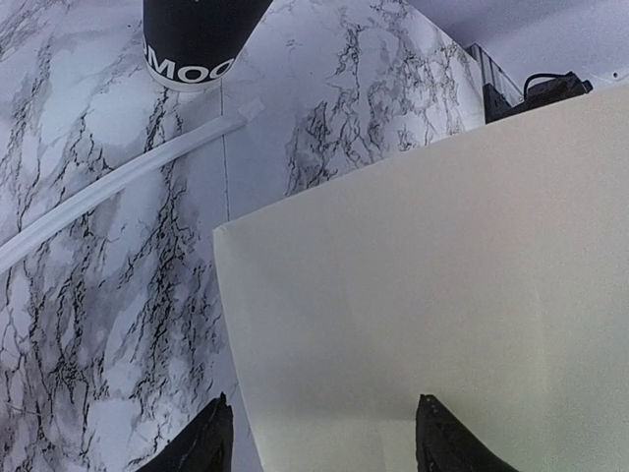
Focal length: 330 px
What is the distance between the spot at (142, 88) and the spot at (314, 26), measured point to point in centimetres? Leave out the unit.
18.3
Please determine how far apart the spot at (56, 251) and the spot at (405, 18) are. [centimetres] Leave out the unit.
46.6
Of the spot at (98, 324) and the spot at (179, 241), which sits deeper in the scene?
spot at (179, 241)
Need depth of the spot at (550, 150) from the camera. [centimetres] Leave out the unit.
7.8
